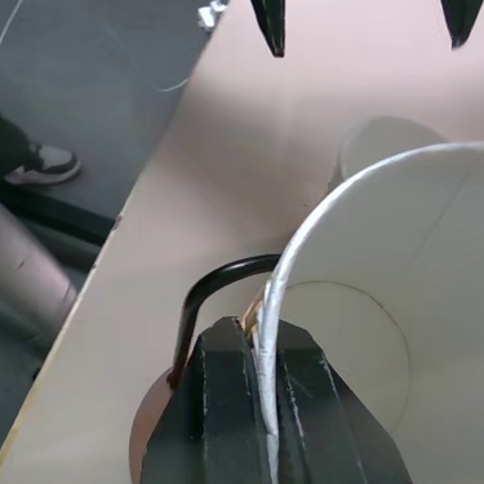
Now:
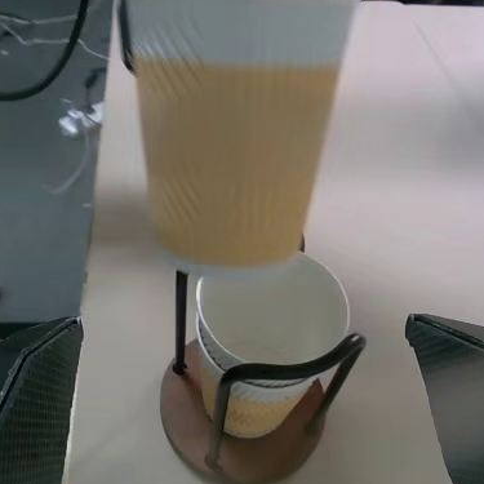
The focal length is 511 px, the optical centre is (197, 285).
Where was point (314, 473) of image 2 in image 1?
out of view
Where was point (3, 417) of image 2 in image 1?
on the gripper
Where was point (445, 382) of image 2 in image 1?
on the gripper
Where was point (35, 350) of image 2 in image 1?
on the gripper
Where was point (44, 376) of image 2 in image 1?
on the gripper
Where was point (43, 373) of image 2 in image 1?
on the gripper
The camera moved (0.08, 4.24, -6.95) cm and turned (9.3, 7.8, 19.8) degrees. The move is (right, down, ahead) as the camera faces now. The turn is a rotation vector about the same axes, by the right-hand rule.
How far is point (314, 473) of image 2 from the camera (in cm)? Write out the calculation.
Match in image 1: out of view, so can't triangulate
Estimated depth ~ 29.4 cm
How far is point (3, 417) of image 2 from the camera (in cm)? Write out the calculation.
Match in image 1: it moves with the camera, so can't triangulate
Estimated depth ~ 6.6 cm
